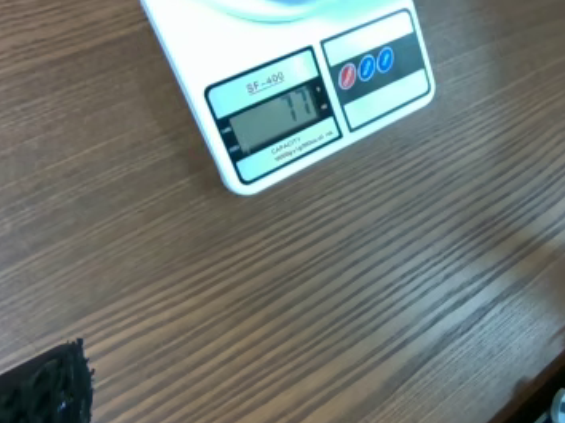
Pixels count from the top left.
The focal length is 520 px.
* **the scale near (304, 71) forward separation from fingertips along the gripper's pointing direction (millimeters):** 214
* **planar fingertip move to the scale (millimeters; count left and down as positive):** [+21, -7]
